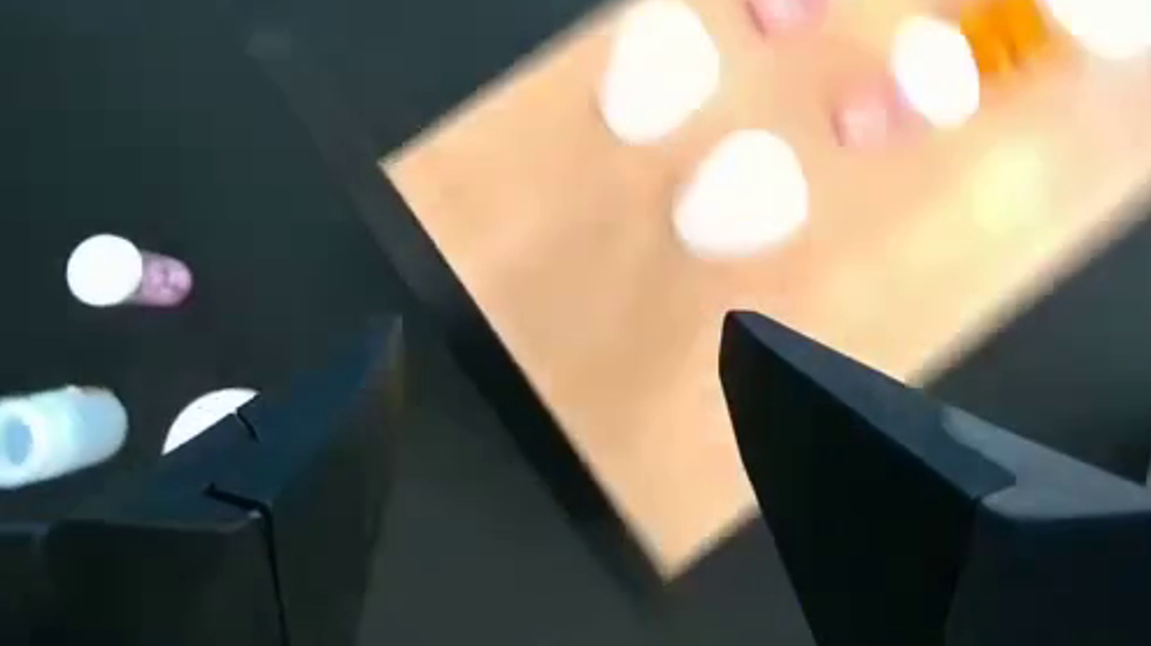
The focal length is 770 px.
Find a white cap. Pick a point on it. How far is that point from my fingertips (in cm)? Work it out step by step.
Where the fingertips would meet: pixel (583, 361), depth ≈ 10.9 cm
White cap: pixel (103, 273), depth ≈ 28.3 cm
Ahead = object depth - fingertip depth = 28.3 - 10.9 = 17.4 cm
Right of the fingertips ≈ -16.1 cm
Down from the fingertips ≈ -0.3 cm
Distance = √(ahead² + right² + down²) = √(17.4² + (-16.1)² + (-0.3)²) = 23.7 cm
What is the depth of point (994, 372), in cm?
34.7
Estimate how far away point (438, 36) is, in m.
0.37
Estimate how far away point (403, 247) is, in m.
0.35
